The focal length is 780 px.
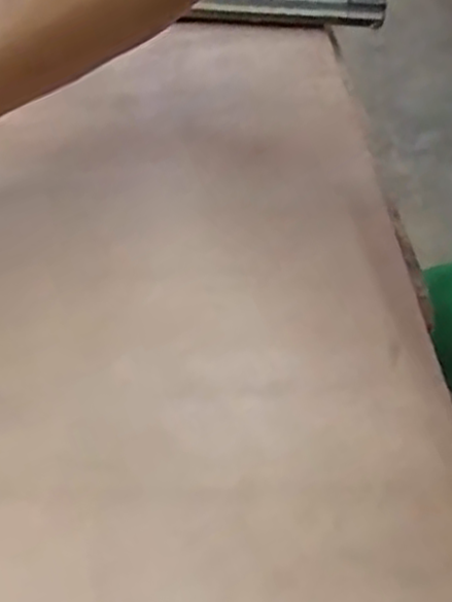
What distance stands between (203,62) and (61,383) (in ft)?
0.79

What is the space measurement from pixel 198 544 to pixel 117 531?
3.4 cm

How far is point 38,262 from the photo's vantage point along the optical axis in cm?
40.9

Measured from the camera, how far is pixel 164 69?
49.1cm

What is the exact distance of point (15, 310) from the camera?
39.2 centimetres

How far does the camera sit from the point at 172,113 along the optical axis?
1.563ft

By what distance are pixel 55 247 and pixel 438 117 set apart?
4.035 feet

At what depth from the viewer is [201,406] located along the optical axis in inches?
14.34

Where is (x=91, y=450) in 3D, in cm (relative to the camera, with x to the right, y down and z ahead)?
(-6.0, 6.6, 35.2)

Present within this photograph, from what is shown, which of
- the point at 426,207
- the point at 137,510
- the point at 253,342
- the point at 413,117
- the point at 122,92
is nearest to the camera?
the point at 137,510

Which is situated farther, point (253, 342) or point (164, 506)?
point (253, 342)

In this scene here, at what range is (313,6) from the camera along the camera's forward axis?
1.665 ft

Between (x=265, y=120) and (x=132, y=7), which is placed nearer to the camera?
(x=132, y=7)

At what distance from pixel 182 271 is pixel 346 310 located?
0.281ft

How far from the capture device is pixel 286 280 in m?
0.41

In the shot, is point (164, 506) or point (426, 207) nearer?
point (164, 506)

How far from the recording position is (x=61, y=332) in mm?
387

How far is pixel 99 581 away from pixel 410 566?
0.12 m

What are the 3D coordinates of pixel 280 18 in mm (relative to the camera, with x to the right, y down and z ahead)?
(37, -190, 515)

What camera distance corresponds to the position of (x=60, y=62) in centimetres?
35.0

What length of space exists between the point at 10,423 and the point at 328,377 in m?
0.15

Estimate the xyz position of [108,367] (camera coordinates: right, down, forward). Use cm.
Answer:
(-5.6, 3.2, 37.7)

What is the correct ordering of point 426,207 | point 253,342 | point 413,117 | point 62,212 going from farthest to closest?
point 413,117 → point 426,207 → point 62,212 → point 253,342
